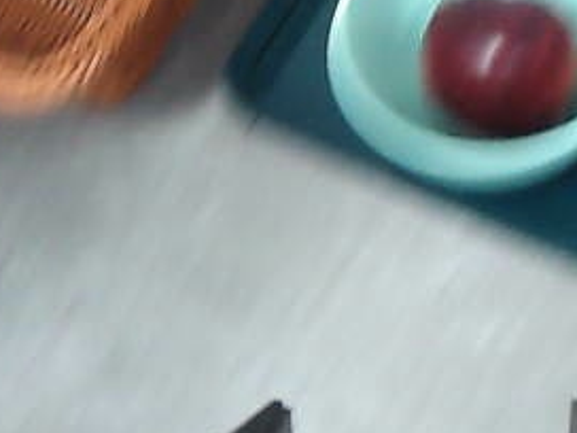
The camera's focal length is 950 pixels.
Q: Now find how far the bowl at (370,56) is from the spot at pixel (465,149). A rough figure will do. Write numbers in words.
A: Seven centimetres
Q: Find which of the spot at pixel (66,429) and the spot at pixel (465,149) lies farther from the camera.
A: The spot at pixel (66,429)
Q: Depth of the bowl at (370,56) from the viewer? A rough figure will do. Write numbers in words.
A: Thirty-eight centimetres
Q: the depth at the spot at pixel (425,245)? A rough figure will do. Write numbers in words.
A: Thirty-eight centimetres
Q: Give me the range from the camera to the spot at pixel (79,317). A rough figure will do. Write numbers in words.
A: Forty-two centimetres
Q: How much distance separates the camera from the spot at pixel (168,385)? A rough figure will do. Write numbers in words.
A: Thirty-nine centimetres
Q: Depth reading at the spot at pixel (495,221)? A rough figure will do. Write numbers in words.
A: Thirty-seven centimetres
